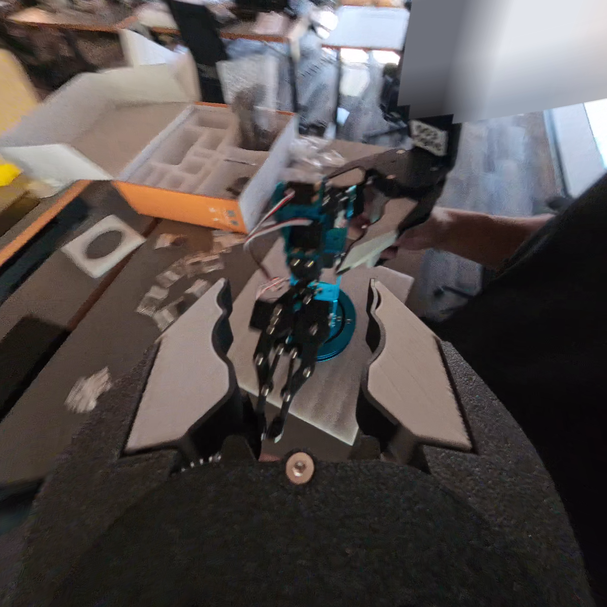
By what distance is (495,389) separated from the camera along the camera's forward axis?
251 millimetres

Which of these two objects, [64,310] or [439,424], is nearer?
[439,424]

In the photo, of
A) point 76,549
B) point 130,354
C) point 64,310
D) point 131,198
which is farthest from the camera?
point 131,198

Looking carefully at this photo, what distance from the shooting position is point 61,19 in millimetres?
2408

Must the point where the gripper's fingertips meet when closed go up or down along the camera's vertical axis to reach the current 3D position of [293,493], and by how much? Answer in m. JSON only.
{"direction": "down", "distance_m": 0.051}

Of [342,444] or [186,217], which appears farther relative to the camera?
[186,217]

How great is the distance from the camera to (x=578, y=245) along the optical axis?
211mm

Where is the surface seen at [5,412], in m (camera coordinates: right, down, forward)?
(-0.482, 0.176, 0.412)

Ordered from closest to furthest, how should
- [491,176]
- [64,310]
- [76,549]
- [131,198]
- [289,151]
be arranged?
[76,549] < [64,310] < [131,198] < [289,151] < [491,176]

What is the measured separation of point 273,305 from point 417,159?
22.0 centimetres

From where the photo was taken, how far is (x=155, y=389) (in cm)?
7.2

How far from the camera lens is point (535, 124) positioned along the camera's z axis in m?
2.51

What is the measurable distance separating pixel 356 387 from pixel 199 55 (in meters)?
2.73

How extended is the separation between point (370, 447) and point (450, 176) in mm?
2715

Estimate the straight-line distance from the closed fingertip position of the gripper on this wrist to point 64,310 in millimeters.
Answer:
564

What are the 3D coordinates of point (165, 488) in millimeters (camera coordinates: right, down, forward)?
(-26, 35, 48)

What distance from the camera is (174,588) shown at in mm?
38

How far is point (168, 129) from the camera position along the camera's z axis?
2.035 feet

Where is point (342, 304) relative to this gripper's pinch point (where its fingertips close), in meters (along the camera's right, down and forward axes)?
(0.058, 0.017, 0.227)

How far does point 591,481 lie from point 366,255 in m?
0.22

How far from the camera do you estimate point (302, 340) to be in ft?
0.59

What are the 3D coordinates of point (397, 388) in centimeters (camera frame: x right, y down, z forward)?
(2.7, 2.4, 7.3)

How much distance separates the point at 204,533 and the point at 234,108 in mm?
778

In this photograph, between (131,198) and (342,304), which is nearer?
(342,304)

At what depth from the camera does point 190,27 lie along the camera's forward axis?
69.41 inches

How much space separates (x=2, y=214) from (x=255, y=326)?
1475mm

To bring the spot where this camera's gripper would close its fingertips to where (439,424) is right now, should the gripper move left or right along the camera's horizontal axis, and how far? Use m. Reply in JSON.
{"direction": "right", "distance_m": 0.034}
